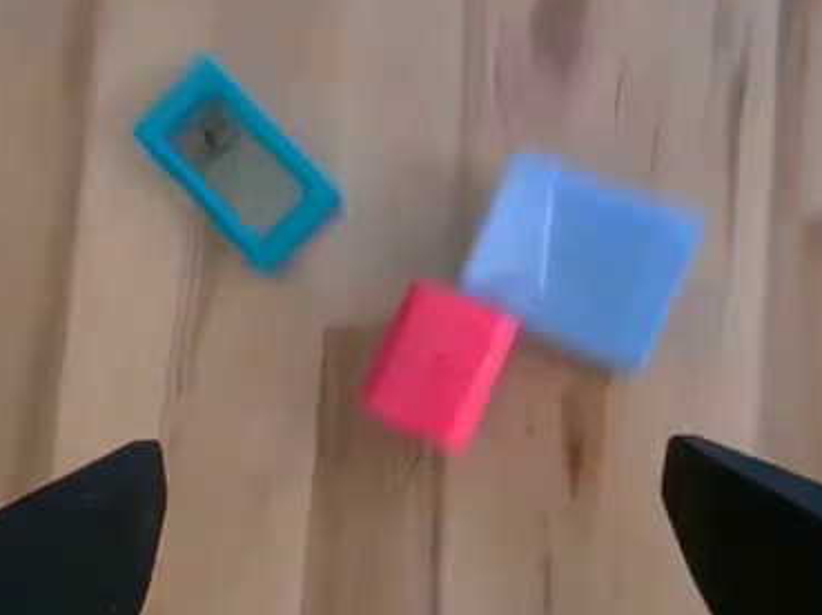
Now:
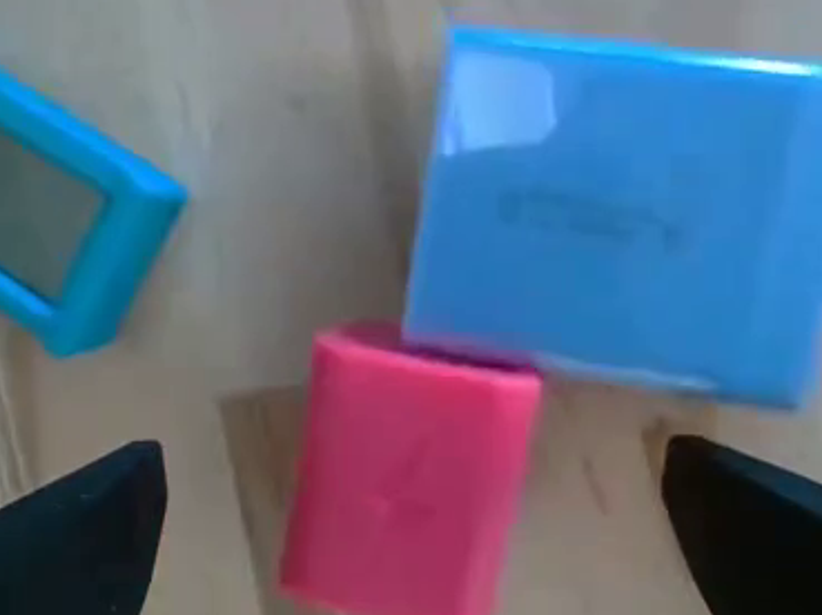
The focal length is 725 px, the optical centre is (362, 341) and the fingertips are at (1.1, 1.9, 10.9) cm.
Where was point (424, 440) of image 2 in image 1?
[453, 339]
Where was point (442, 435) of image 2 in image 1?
[463, 340]
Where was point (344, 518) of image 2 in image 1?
[403, 369]
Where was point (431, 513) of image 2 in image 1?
[447, 377]
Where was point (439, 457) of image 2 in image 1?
[458, 350]
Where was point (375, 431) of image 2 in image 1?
[431, 329]
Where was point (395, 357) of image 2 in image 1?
[451, 296]
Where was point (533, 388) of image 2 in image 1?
[513, 329]
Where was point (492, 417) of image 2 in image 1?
[490, 338]
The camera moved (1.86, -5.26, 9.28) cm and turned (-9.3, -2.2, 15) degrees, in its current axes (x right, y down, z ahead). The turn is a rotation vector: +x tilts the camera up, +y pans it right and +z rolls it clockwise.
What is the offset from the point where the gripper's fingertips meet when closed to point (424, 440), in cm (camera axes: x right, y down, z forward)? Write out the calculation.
Match in image 1: (453, 339)
Lens distortion: small
Without the rotation = (453, 339) rotated by (9.3, 2.2, -15) degrees = (464, 193)
Shift in y = 193 - 440 = -247 px
Pixels from centre = 193 - 341 = -148 px
Depth = (focal length · move down - pixels from centre · move ahead) / shift = (725 · (-5.26) - (-148) · 9.28) / (-247) = (-3813.5 - (-1373.44)) / (-247) = -2440.06 / (-247) = 9.9 cm
Right of the camera = (x - centre x) · depth / focal length = (424 - 362) · 9.9 / 725 = 0.8 cm
Down from the camera = (y - centre y) · depth / focal length = (440 - 341) · 9.9 / 725 = 1.4 cm
Offset = (right, down, depth) - fingertips = (0.8, 1.4, 9.9) - (1.1, 1.9, 10.9) = (-0.3, -0.5, -1.0) cm
Between the fingers? yes
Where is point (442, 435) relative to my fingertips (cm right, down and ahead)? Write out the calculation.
Match in image 1: (463, 340)
Lens distortion: small
Without the rotation = (463, 340) rotated by (9.3, 2.2, -15) degrees = (474, 192)
Shift in y = 192 - 435 = -243 px
Pixels from centre = 192 - 341 = -149 px
Depth = (focal length · move down - pixels from centre · move ahead) / shift = (725 · (-5.26) - (-149) · 9.28) / (-243) = (-3813.5 - (-1382.72)) / (-243) = -2430.78 / (-243) = 10.0 cm
Right of the camera = (x - centre x) · depth / focal length = (442 - 362) · 10.0 / 725 = 1.1 cm
Down from the camera = (y - centre y) · depth / focal length = (435 - 341) · 10.0 / 725 = 1.3 cm
Offset = (right, down, depth) - fingertips = (1.1, 1.3, 10.0) - (1.1, 1.9, 10.9) = (0.0, -0.6, -0.9) cm
Between the fingers? yes
